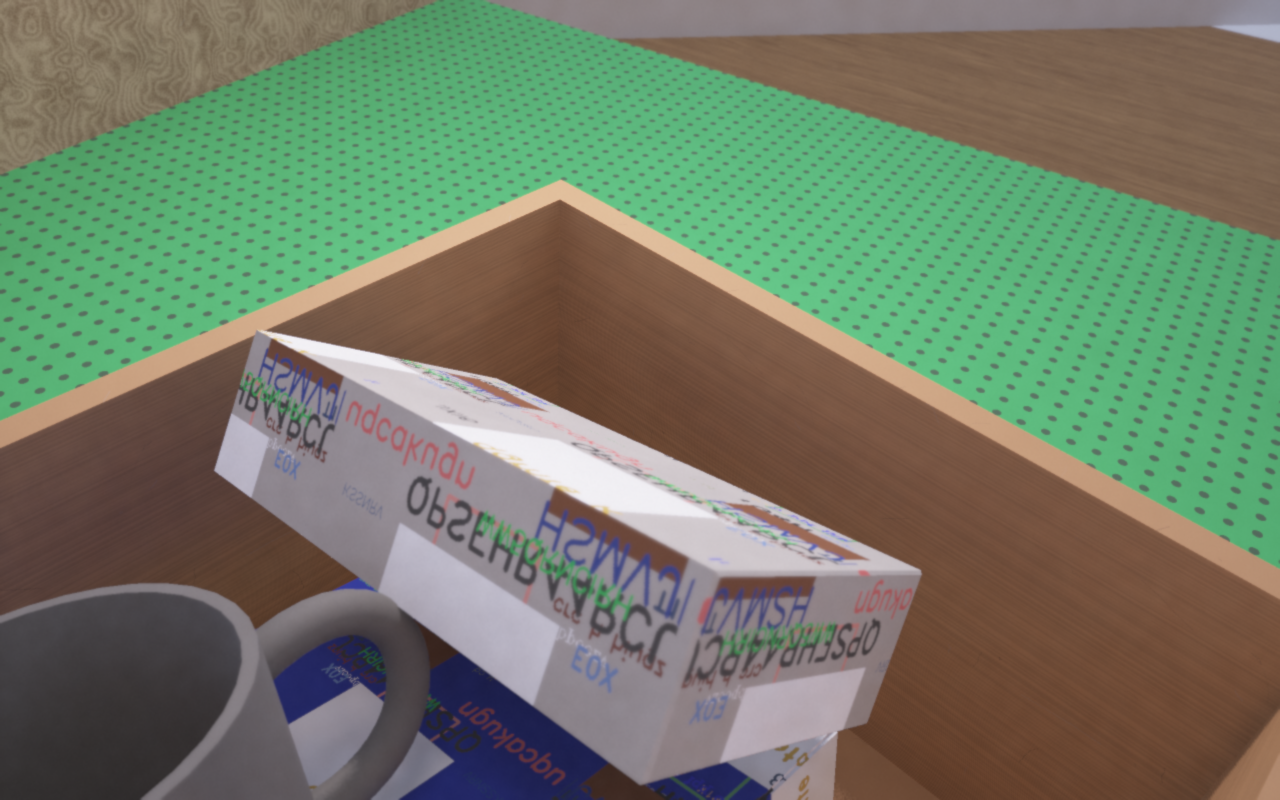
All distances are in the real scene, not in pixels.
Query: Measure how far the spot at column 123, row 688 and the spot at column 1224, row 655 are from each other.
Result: 0.275 metres
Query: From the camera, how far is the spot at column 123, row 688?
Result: 0.217 metres
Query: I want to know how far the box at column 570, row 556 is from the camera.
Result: 0.197 metres
